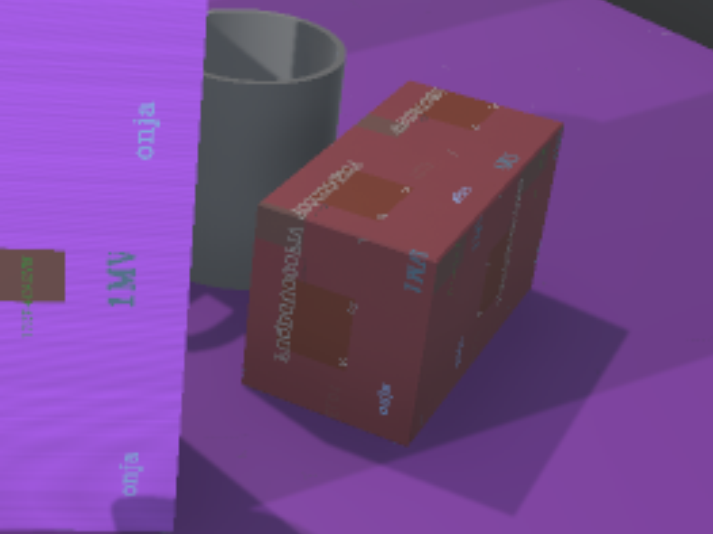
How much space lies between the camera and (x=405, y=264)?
47.7 centimetres

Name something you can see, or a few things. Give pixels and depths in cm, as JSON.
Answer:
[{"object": "box", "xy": [397, 258], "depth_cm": 47.7}]

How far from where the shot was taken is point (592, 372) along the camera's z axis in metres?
0.562

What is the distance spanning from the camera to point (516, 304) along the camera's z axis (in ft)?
1.946

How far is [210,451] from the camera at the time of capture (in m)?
0.494
